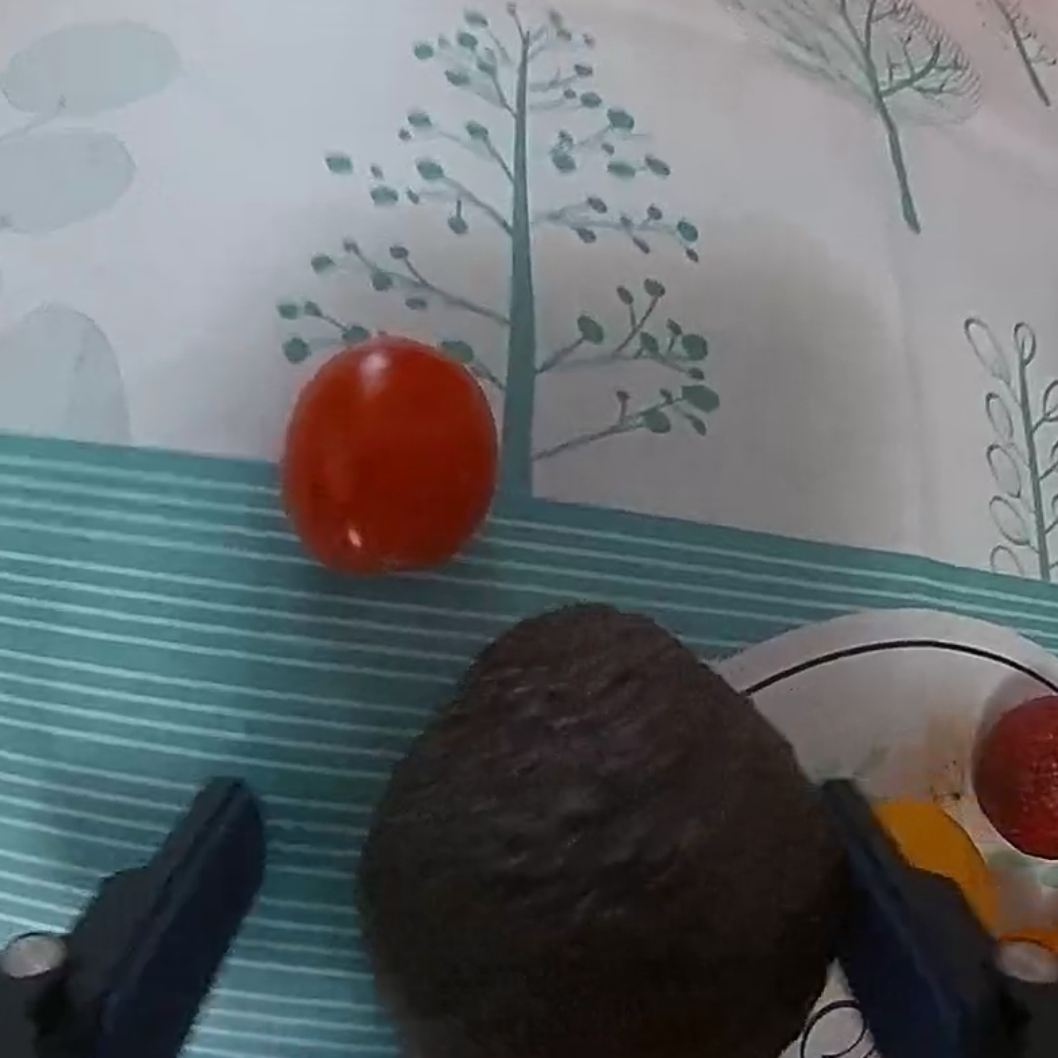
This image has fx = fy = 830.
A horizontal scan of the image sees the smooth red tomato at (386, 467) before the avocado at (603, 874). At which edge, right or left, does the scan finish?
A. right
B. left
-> A
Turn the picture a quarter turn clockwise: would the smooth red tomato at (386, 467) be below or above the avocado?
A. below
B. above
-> B
